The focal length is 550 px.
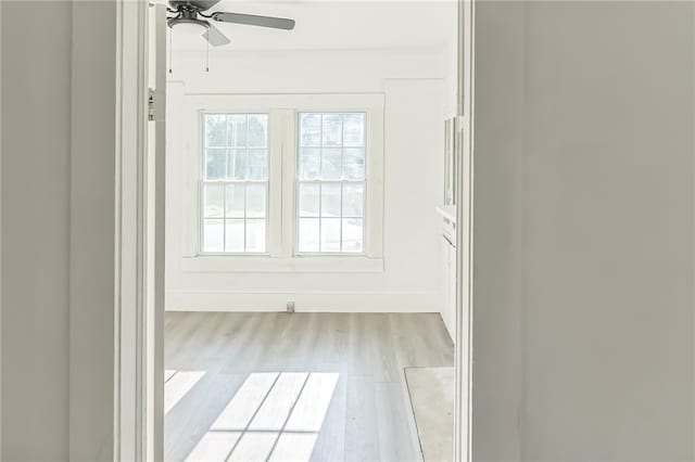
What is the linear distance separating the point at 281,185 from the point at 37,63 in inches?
170

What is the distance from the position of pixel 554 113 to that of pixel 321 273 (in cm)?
449

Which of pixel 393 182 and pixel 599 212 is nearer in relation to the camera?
pixel 599 212

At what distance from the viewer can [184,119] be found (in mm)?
5645

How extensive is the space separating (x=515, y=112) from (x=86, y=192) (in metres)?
1.10

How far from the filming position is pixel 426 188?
5.61 meters

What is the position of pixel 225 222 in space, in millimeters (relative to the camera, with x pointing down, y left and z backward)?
(-87, 1308, -5848)

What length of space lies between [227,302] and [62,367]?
4385mm

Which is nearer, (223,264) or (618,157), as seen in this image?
(618,157)

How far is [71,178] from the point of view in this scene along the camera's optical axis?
1397mm

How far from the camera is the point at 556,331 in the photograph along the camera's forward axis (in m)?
1.38

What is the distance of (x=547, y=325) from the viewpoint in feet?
4.54

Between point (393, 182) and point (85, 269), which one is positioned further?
point (393, 182)

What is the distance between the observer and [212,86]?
5.65m

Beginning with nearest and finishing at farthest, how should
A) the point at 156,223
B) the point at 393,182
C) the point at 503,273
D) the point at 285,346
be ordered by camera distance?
the point at 503,273 → the point at 156,223 → the point at 285,346 → the point at 393,182

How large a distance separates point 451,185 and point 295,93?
1.89 metres

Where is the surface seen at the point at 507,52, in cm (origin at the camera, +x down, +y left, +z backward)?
(-44, -40, -135)

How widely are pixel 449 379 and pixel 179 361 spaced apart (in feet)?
6.50

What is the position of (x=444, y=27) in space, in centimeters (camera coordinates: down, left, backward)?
(-176, -84, -472)

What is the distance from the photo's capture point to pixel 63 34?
4.58ft

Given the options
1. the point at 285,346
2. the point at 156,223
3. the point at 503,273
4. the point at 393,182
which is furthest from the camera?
the point at 393,182

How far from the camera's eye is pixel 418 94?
554cm

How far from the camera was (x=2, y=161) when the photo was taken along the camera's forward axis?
1418 millimetres
